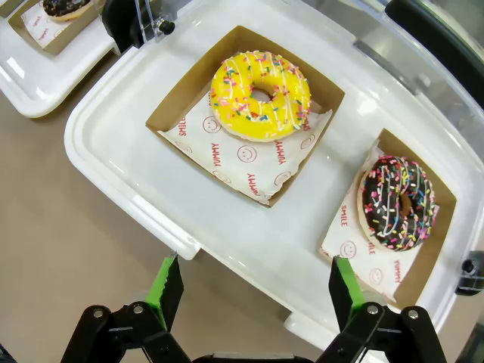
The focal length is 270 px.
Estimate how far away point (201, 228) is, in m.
0.239
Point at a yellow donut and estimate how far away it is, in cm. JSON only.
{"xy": [254, 120], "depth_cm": 22.9}
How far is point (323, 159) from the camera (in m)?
0.263
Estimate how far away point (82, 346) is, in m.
0.069
